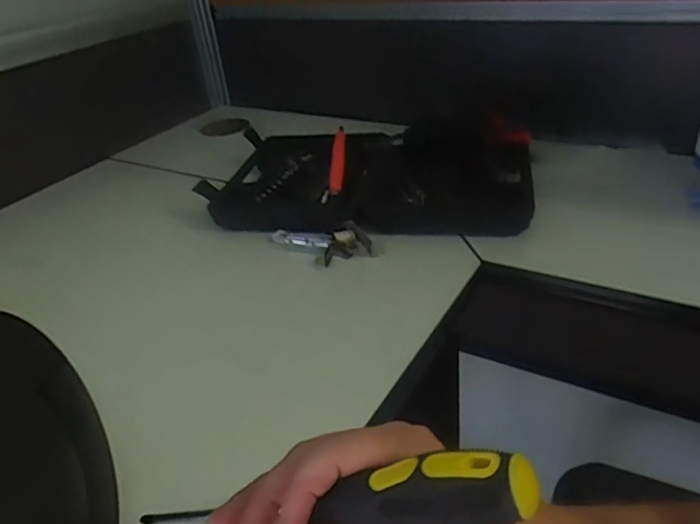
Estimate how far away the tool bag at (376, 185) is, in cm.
64.7
